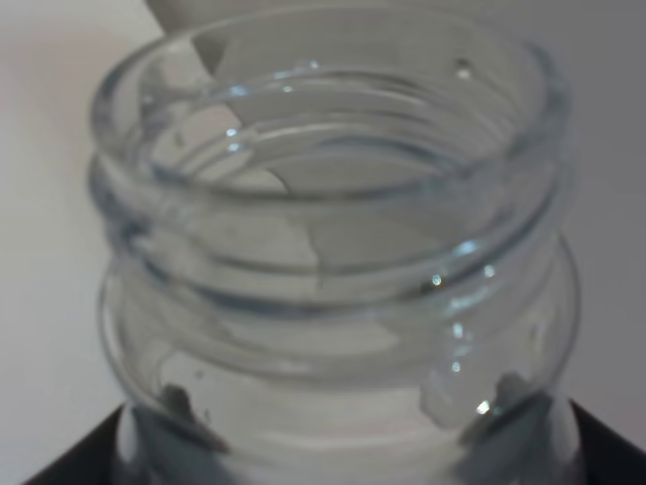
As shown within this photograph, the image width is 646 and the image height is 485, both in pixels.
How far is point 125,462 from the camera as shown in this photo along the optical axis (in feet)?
0.330

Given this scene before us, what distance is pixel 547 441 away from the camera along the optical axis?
4.21 inches

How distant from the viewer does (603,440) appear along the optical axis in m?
0.089

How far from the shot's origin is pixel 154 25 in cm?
31.3

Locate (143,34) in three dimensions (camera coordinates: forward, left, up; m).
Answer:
(0.308, 0.090, 0.104)

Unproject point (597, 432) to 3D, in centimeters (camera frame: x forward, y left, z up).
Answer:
(9.1, -4.0, -2.8)

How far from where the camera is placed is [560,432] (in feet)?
0.334

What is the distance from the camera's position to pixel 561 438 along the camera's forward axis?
10.2cm

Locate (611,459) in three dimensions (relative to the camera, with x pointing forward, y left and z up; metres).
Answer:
(0.086, -0.040, -0.030)

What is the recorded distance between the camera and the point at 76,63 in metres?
0.280

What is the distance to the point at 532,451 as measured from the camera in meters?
0.114

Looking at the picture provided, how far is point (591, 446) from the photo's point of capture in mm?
91
